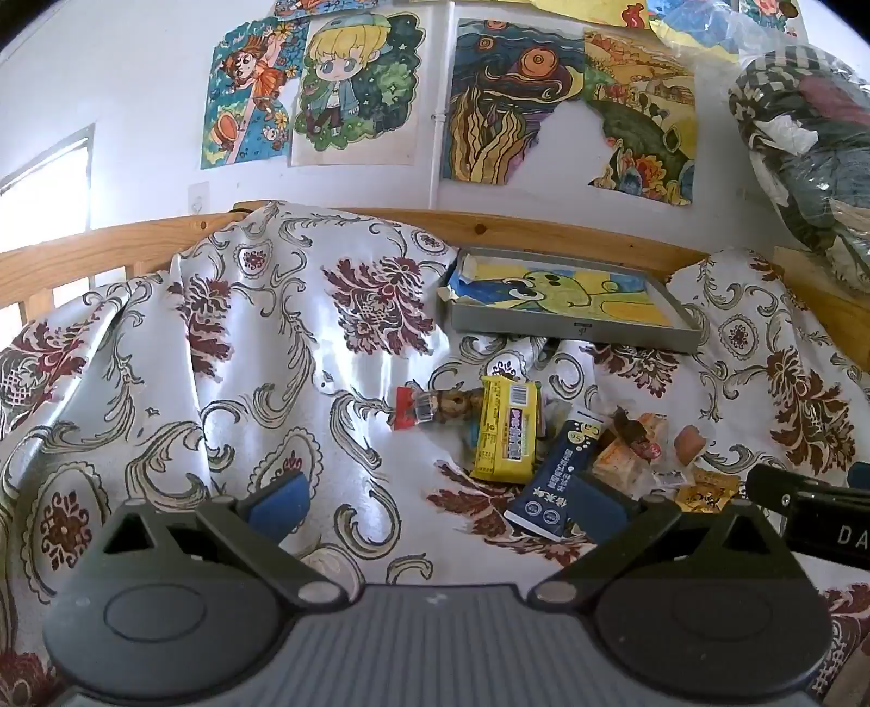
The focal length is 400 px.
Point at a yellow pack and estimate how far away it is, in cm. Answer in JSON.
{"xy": [509, 416], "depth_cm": 35.8}
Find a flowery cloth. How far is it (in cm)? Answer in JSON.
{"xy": [228, 371], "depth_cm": 32.7}
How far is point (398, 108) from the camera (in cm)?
65.5
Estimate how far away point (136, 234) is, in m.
0.40
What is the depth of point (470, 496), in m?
0.29
